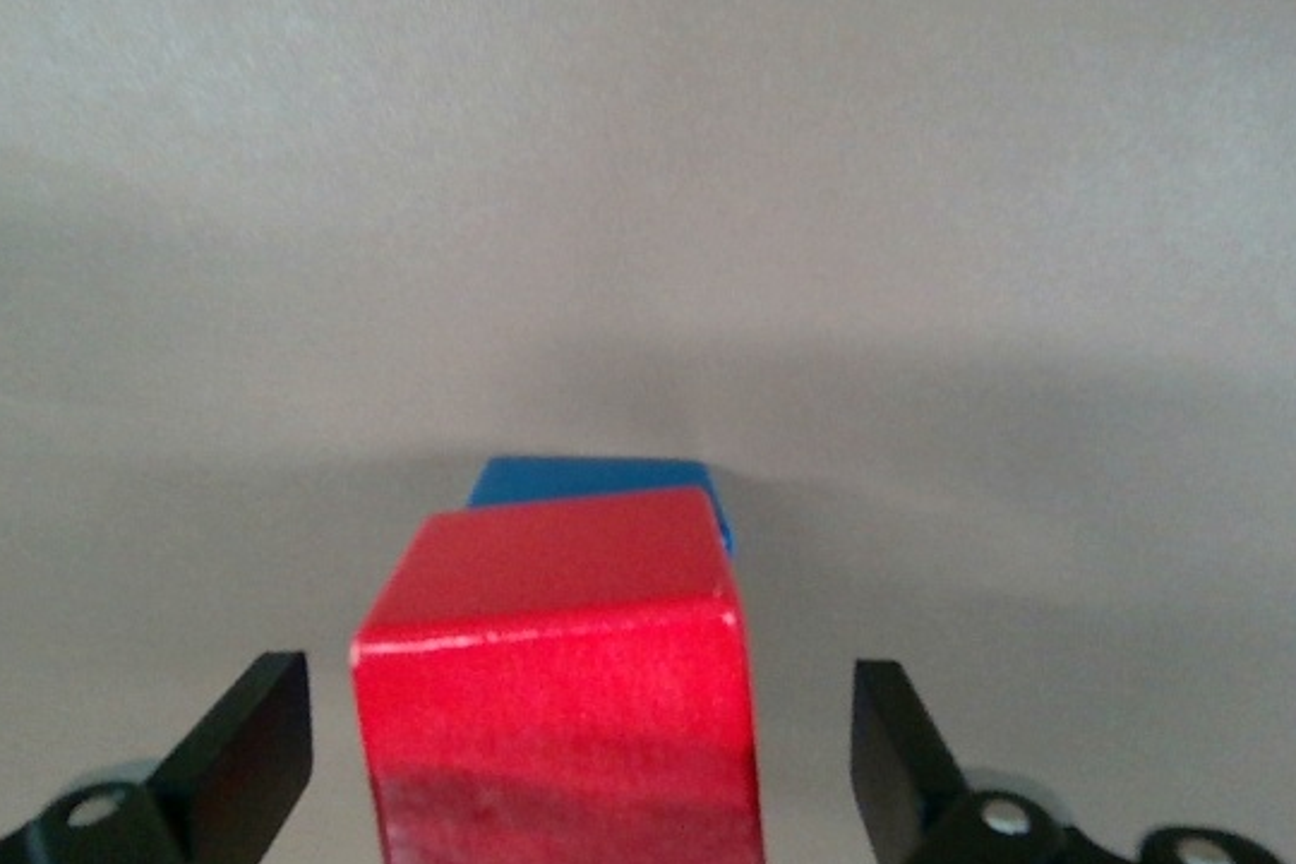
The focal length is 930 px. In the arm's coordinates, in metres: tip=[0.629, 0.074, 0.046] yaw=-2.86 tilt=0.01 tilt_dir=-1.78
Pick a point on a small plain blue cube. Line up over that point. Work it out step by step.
Small plain blue cube: at (514, 478)
Spot straight below the gripper: (590, 682)
Offset right in the picture ~ -0.017 m
Offset up in the picture ~ 0.029 m
Picture right, in the arm's axes = (cos(yaw), sin(yaw)) = (cos(-2.86), sin(-2.86)) = (-0.961, -0.278)
Picture up, in the arm's axes = (-sin(yaw), cos(yaw)) = (0.278, -0.961)
Move = offset right * picture right + offset up * picture up = -0.017 * (-0.961, -0.278) + 0.029 * (0.278, -0.961) = (0.024, -0.023) m
Target = tip + move = (0.629, 0.074) + (0.024, -0.023) = (0.653, 0.051) m
Length of the move = sqrt(0.024**2 + (-0.023)**2) = 0.033 m
Lined up before the move (within 0.02 m)? 0.033 >= 0.02, so no
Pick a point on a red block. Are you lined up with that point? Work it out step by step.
Red block: at (553, 682)
Spot straight below the gripper: (590, 682)
Offset right in the picture ~ -0.002 m
Offset up in the picture ~ 0.018 m
Picture right, in the arm's axes = (cos(yaw), sin(yaw)) = (cos(-2.86), sin(-2.86)) = (-0.961, -0.278)
Picture up, in the arm's axes = (-sin(yaw), cos(yaw)) = (0.278, -0.961)
Move = offset right * picture right + offset up * picture up = -0.002 * (-0.961, -0.278) + 0.018 * (0.278, -0.961) = (0.007, -0.017) m
Target = tip + move = (0.629, 0.074) + (0.007, -0.017) = (0.636, 0.057) m
Length of the move = sqrt(0.007**2 + (-0.017)**2) = 0.018 m
Lined up (within 0.02 m)? 0.018 < 0.02, so yes
